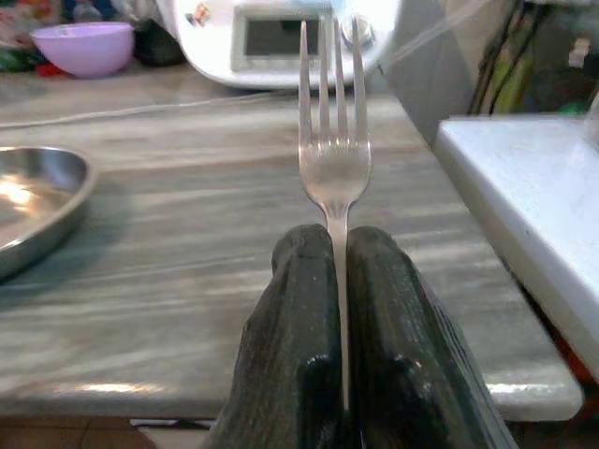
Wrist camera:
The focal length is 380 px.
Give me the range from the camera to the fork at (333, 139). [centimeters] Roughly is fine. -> 13
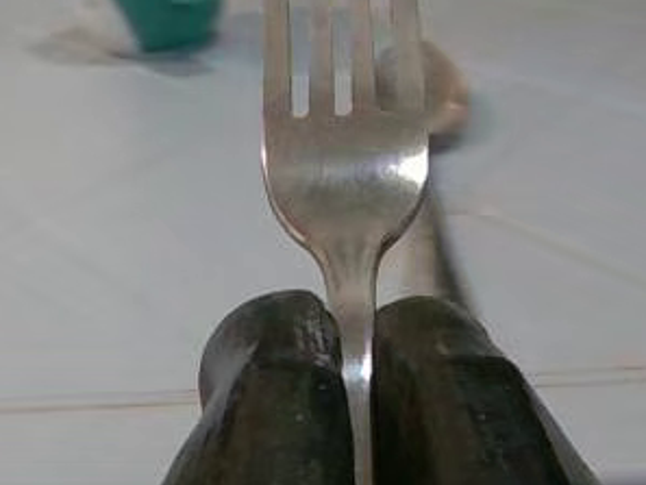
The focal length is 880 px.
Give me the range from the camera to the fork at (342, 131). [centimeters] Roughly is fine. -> 12
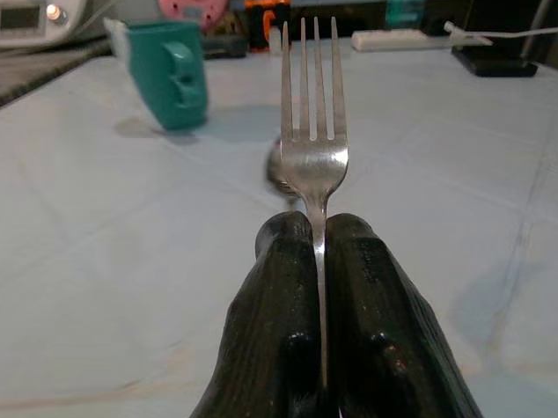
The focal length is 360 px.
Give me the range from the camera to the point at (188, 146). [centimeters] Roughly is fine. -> 33
